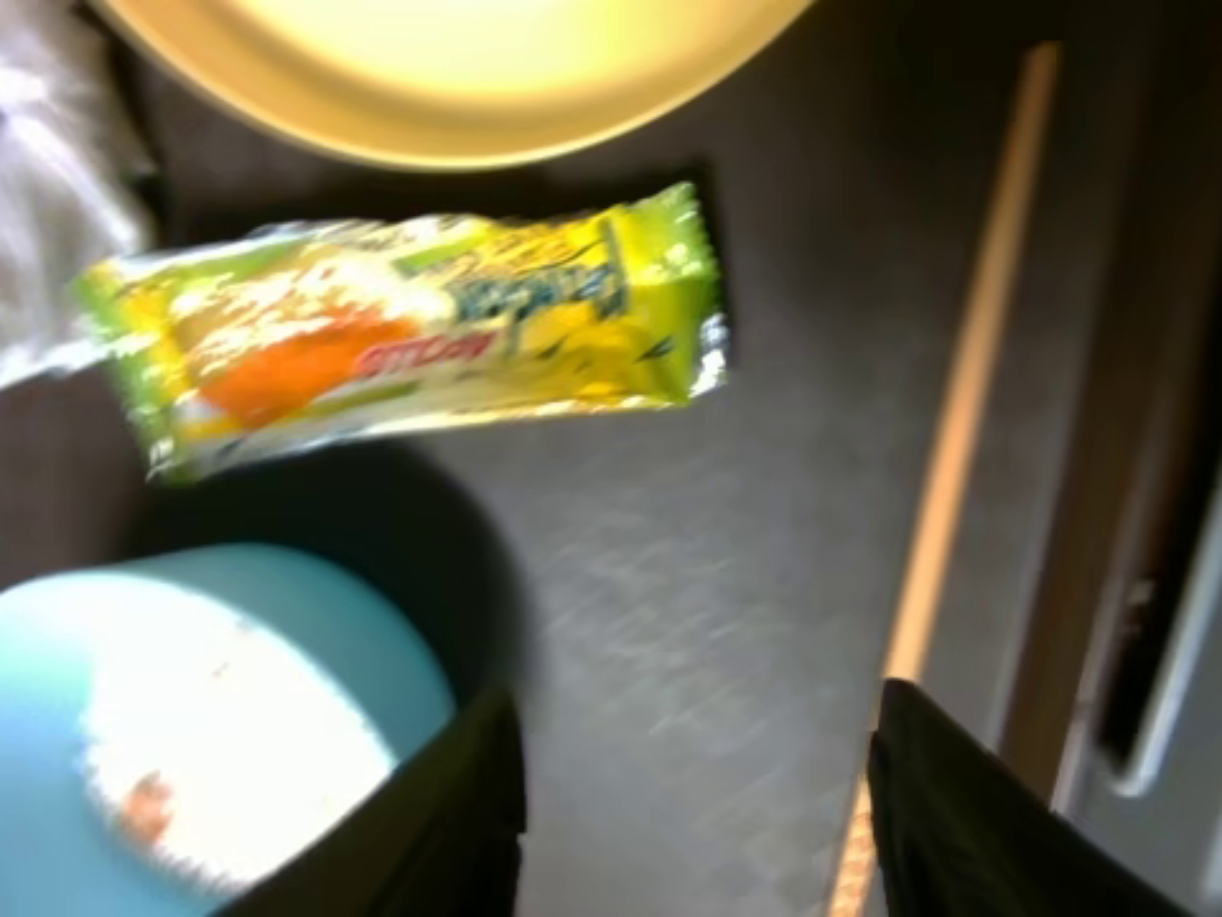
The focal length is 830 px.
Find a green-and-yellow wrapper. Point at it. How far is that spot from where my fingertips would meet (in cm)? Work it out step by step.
Where the fingertips would meet: at (680, 758), depth ≈ 9.5 cm
Green-and-yellow wrapper: at (309, 334), depth ≈ 17.9 cm
Ahead = object depth - fingertip depth = 17.9 - 9.5 = 8.4 cm
Right of the fingertips ≈ -8.1 cm
Down from the fingertips ≈ -6.1 cm
Total distance = √(ahead² + right² + down²) = √(8.4² + (-8.1)² + (-6.1)²) = 13.2 cm
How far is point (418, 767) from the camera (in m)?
0.072
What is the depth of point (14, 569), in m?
0.219
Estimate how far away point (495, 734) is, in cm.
8.3
